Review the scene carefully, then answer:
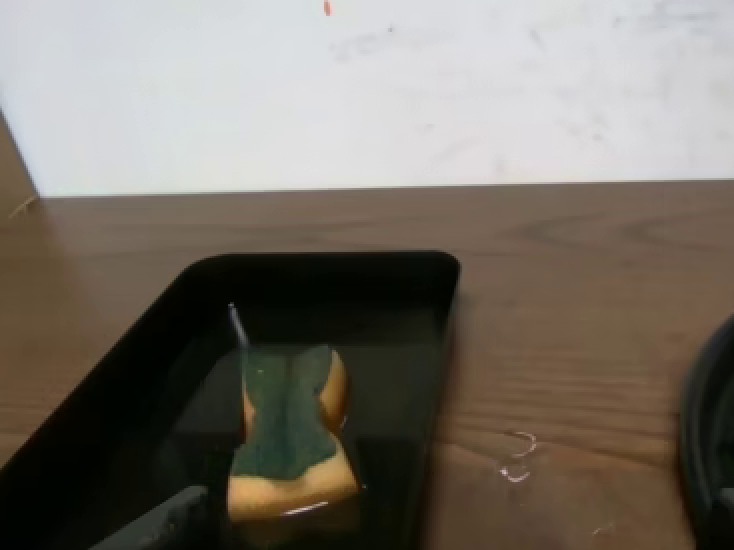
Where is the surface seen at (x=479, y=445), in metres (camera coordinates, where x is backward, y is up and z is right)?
(-0.328, -0.087, 0.058)

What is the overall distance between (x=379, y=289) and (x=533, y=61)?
0.248 metres

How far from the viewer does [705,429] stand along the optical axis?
0.295m

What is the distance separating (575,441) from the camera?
0.318 metres

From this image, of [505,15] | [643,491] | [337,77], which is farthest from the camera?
[337,77]

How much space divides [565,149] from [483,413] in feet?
1.024

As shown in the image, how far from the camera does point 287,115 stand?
0.616 m

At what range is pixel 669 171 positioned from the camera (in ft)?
1.819

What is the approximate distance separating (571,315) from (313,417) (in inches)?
7.38

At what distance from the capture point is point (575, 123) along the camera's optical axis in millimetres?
553

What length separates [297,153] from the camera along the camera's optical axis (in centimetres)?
63.4

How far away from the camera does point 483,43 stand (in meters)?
0.538

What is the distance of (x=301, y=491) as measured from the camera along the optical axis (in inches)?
11.61

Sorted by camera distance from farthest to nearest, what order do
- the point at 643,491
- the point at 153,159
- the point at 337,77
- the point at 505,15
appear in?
the point at 153,159, the point at 337,77, the point at 505,15, the point at 643,491

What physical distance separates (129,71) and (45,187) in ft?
0.580

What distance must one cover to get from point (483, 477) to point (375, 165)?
37.4cm

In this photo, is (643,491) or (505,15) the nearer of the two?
(643,491)

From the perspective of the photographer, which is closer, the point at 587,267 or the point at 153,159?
the point at 587,267

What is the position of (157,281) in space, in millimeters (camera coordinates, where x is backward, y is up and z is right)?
(-543, -5, -163)

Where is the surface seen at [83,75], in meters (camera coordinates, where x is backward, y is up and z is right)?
(-0.645, 0.184, -0.258)

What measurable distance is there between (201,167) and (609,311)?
16.91 inches

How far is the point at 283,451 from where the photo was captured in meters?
0.307

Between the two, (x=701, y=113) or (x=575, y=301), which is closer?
(x=575, y=301)
